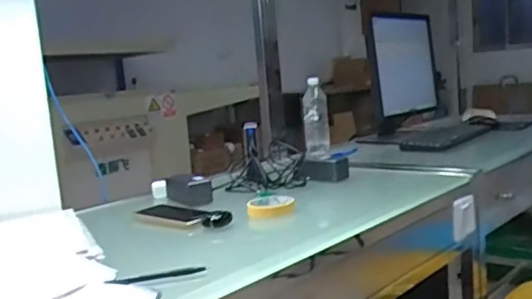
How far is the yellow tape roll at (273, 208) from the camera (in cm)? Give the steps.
Edge pixels: (246, 210), (294, 203)
True span ≈ 8.7 cm
Apparent span = √((294 - 246)² + (210 - 203)²) = 49 px
Focal length ≈ 550 px
Distance = focal length × true span / apparent span = 550 × 8.7 / 49 = 97.7 cm
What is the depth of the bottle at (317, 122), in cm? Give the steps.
Edge pixels: (312, 76), (319, 158)
True span ≈ 23.1 cm
Apparent span = √((319 - 312)² + (158 - 76)²) = 82 px
Distance = focal length × true span / apparent span = 550 × 23.1 / 82 = 154.9 cm
